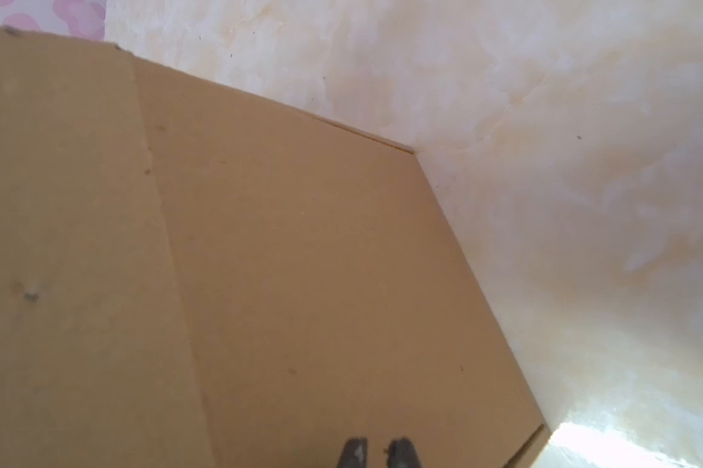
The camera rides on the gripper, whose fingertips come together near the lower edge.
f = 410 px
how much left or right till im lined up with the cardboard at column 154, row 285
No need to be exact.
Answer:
5 centimetres to the left
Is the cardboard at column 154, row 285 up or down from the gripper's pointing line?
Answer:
up
